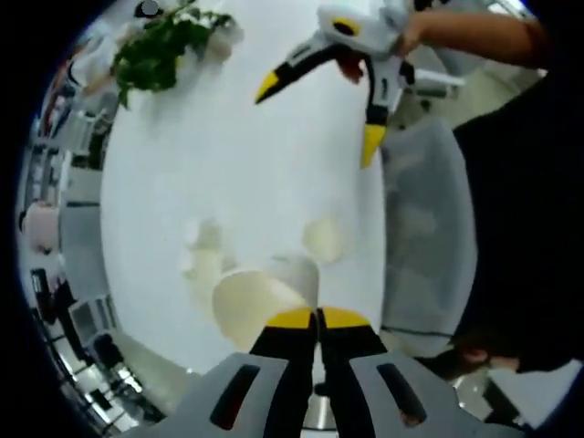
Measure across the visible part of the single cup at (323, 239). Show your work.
True span: about 7.7 cm
Edges: (316, 219), (332, 262)
Span in pixels = sqrt((332 - 316)^2 + (262 - 219)^2) = 46 px
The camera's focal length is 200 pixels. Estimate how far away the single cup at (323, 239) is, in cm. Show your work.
Distance = focal length * true span / span in pixels = 200 * 7.7 / 46 = 33.5 cm
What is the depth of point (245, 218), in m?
0.41
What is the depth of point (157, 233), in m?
0.45
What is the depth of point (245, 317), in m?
0.10
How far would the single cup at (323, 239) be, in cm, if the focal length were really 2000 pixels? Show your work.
Distance = focal length * true span / span in pixels = 2000 * 7.7 / 46 = 334.8 cm
